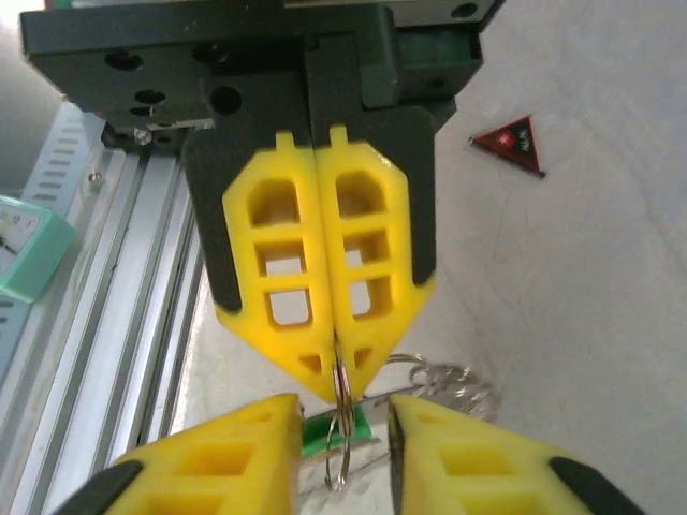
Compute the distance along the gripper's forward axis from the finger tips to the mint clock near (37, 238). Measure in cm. 18.5
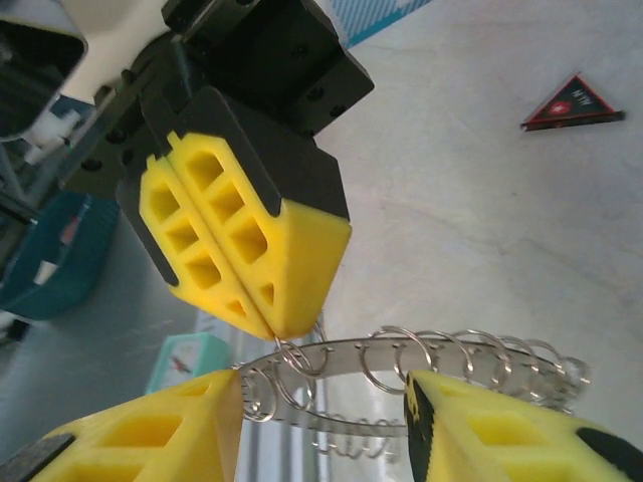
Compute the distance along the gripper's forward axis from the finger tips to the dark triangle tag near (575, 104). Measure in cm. 26.3
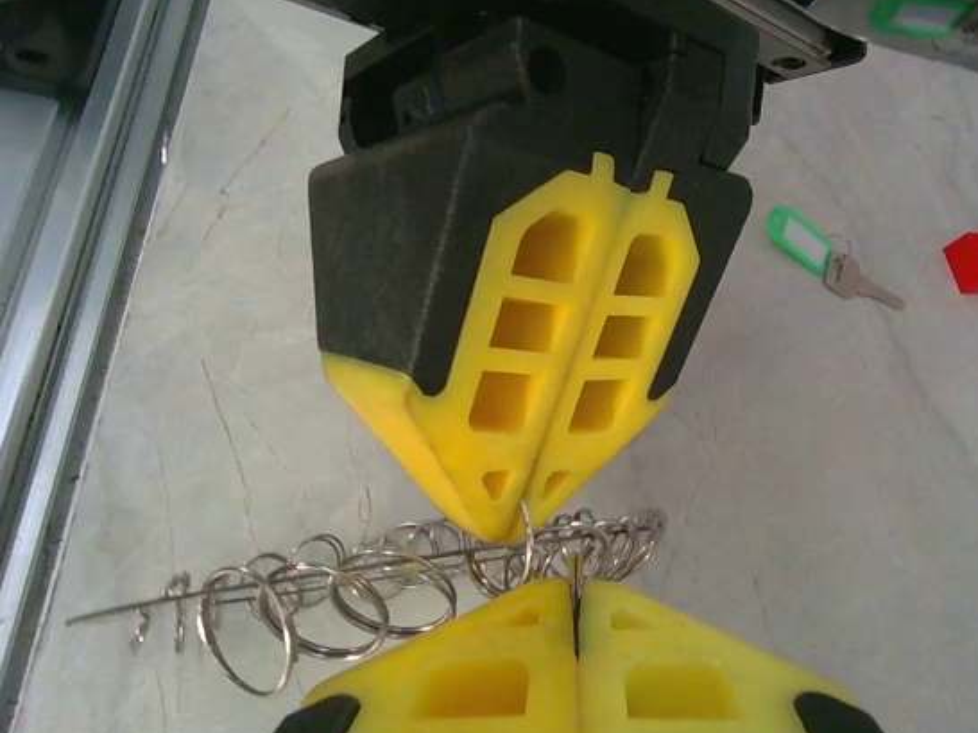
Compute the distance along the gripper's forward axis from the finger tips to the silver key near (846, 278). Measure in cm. 29.6
